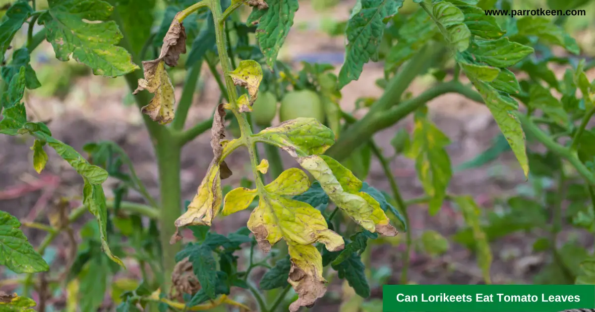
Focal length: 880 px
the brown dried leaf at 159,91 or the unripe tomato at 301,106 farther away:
The unripe tomato.
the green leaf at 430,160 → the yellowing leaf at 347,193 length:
45.2 cm.
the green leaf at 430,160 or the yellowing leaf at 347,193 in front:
The yellowing leaf.
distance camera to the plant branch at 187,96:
102.8 cm.
